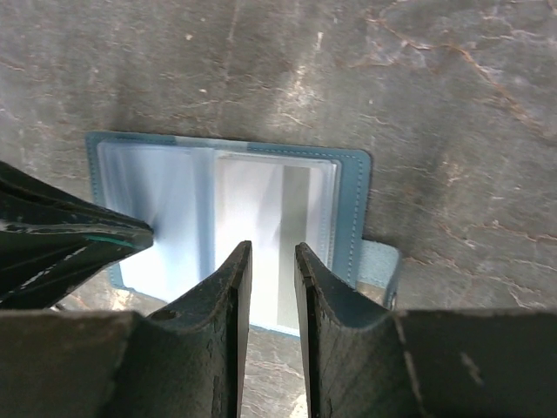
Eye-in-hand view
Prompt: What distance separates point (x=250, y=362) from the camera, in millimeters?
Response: 208 mm

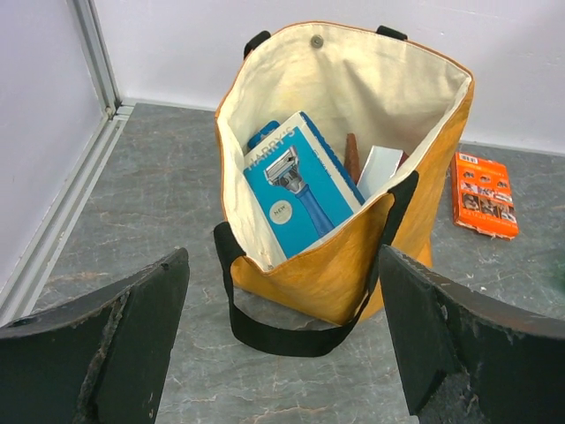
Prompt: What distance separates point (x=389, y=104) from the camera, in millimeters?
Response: 395 mm

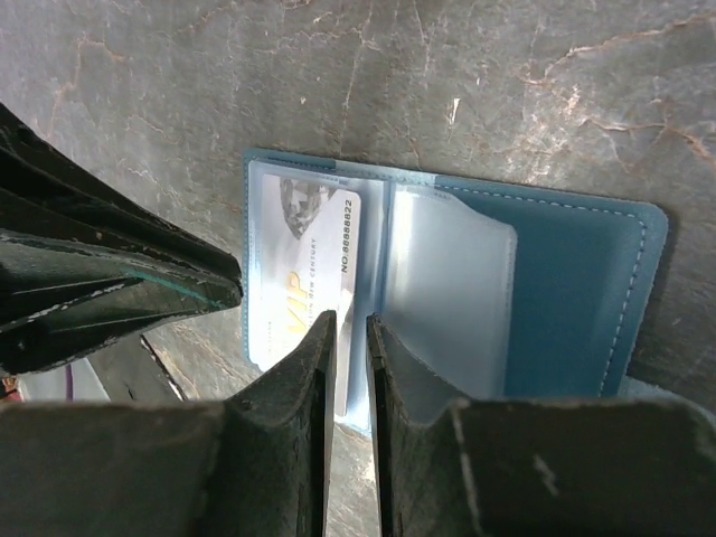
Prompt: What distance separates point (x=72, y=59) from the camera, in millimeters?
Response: 324 mm

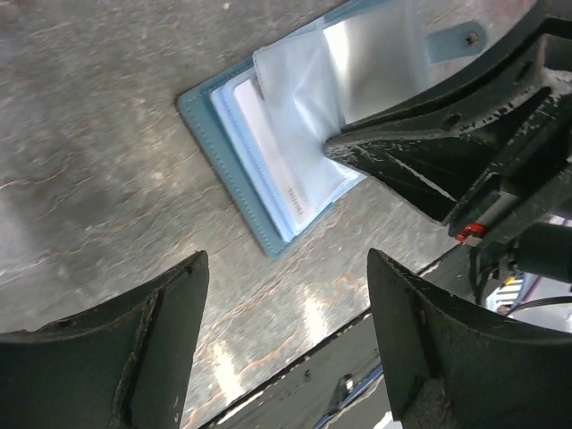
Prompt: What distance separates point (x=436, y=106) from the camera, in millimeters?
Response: 165 mm

